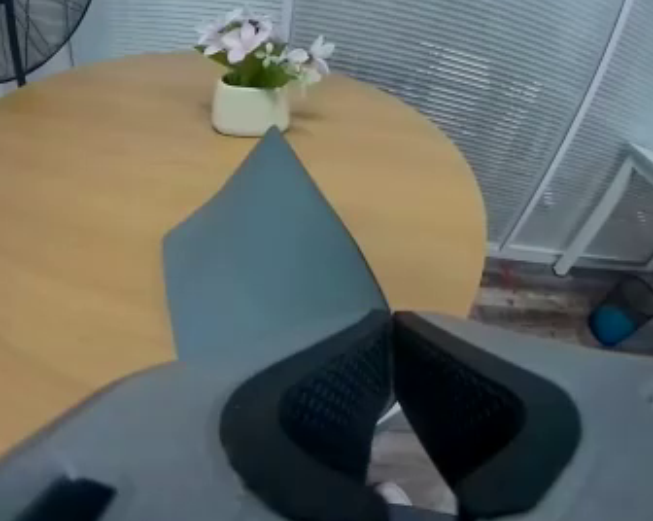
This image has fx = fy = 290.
Looking at the spot at pixel (447, 119) and the spot at pixel (315, 146), what sits nearer the lens is the spot at pixel (315, 146).
The range from the camera to the spot at pixel (648, 140) is 28in.
In camera coordinates, the spot at pixel (636, 220) has a depth of 39in.
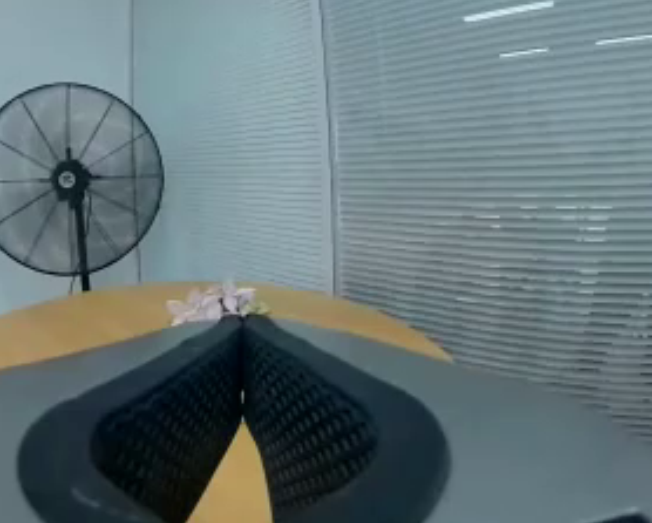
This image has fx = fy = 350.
The range from the camera to the spot at pixel (376, 275) is 39in.
In camera coordinates, the spot at pixel (48, 198) has a depth of 43in.
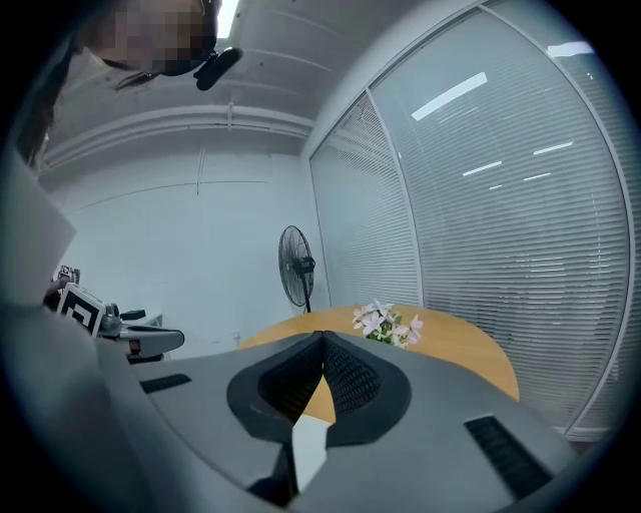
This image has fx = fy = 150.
The range from the camera to the spot at pixel (347, 304) is 57in.
In camera coordinates, the spot at pixel (291, 261) has a depth of 57in.
